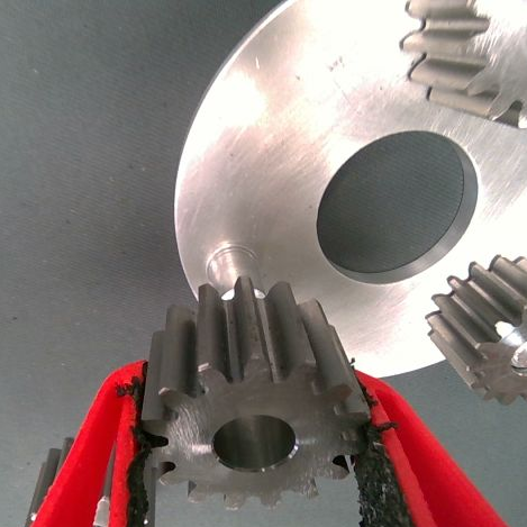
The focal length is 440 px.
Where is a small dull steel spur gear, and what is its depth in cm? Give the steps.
Position in the image: (255, 401)
Opposite edges: (141, 419), (351, 368)
Apparent size = sqrt((351 - 141)^2 + (419 - 368)^2) = 216 px
Real size: about 3.7 cm
Distance from the camera = focal length * real size / apparent size = 440 * 3.7 / 216 = 7.5 cm
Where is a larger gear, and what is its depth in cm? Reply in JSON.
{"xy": [487, 64], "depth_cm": 9.1}
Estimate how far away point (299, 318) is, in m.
0.081
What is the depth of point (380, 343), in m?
0.165
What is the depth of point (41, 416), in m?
0.181
